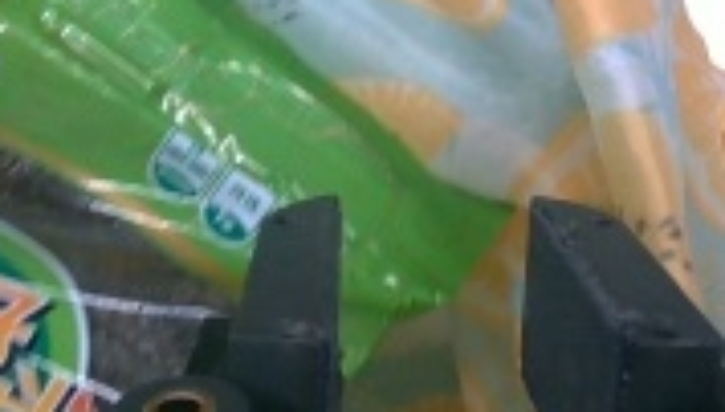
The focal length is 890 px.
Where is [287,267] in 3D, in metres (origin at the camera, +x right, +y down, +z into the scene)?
(-0.007, 0.006, 0.088)

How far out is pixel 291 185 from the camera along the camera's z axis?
0.411 feet

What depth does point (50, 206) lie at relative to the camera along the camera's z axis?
13.8cm

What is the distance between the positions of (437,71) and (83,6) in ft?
0.18

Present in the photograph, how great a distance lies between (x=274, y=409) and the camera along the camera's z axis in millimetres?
75

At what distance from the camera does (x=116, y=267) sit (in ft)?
0.46

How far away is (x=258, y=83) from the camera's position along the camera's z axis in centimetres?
13.8

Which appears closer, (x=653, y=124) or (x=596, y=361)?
(x=596, y=361)

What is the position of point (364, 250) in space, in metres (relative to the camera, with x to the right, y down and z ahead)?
(0.000, 0.006, 0.123)

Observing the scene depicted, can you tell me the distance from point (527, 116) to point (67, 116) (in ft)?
0.23

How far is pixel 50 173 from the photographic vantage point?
0.14 meters

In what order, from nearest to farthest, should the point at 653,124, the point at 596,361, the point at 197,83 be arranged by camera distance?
the point at 596,361
the point at 653,124
the point at 197,83

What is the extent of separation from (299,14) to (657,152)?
0.06 m

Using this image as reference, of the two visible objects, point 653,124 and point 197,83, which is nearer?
point 653,124

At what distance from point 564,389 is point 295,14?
0.08m

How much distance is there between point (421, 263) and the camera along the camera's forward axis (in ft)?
0.41

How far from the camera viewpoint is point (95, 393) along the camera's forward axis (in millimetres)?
136

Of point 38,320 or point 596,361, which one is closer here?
point 596,361

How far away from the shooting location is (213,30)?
0.14m

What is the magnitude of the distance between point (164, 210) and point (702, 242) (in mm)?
78

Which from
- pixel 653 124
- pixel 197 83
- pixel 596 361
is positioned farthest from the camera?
pixel 197 83

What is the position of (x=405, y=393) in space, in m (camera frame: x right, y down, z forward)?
(0.009, 0.039, 0.184)

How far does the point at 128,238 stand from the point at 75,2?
37mm
